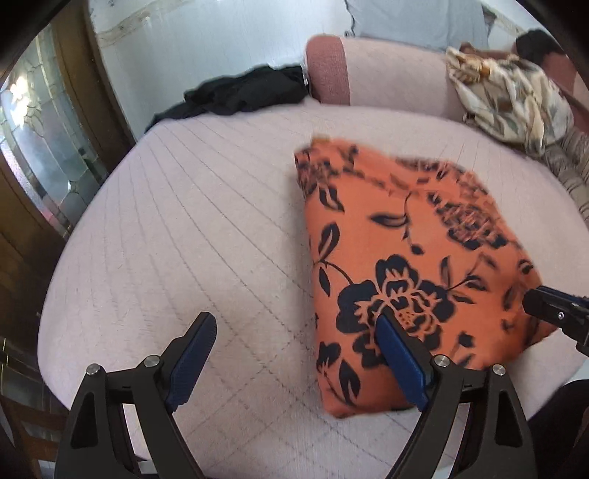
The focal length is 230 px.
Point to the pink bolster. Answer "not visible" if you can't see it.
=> (387, 74)
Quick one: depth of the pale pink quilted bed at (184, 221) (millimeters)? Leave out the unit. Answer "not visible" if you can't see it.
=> 265
